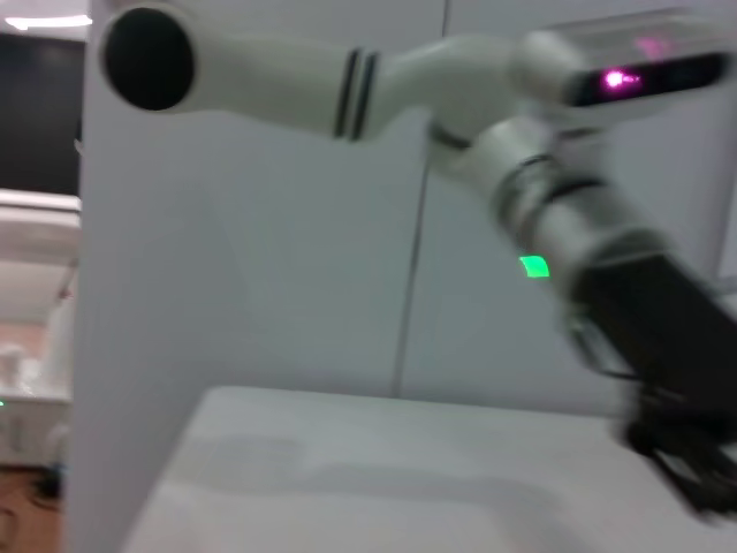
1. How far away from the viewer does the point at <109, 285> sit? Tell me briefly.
I'd say 82.4 cm.
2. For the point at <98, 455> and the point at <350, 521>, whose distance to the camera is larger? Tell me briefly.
Probably the point at <98, 455>.
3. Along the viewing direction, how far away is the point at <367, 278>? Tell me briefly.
About 84.2 cm from the camera.
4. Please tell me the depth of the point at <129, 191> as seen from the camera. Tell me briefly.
Approximately 80.8 cm.
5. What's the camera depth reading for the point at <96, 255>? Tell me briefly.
The depth is 81.8 cm.
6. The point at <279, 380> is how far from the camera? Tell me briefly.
About 84.9 cm from the camera.
